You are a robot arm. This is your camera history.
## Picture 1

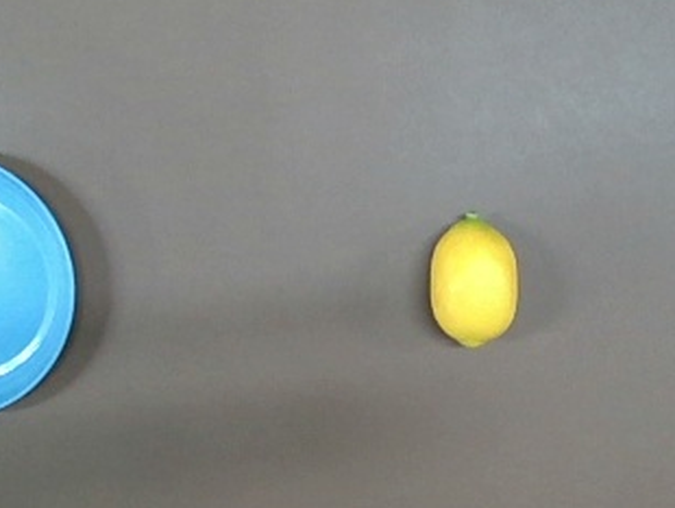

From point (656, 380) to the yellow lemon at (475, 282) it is 17 cm.
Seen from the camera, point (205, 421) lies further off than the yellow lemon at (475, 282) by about 9 cm.
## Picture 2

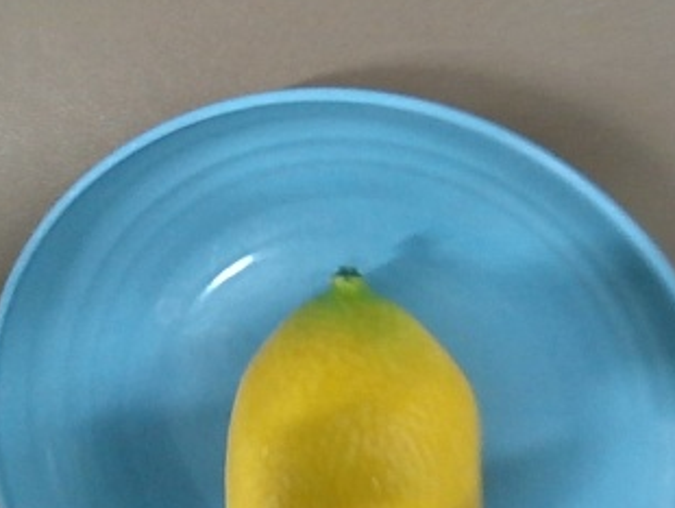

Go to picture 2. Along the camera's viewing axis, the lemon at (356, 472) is 18 cm out.
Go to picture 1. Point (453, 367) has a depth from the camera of 63 cm.
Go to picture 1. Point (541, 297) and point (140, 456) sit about 33 cm from each other.
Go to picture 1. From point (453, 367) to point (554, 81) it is 22 cm.
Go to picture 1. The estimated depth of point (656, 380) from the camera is 61 cm.
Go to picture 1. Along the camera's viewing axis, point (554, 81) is 60 cm out.
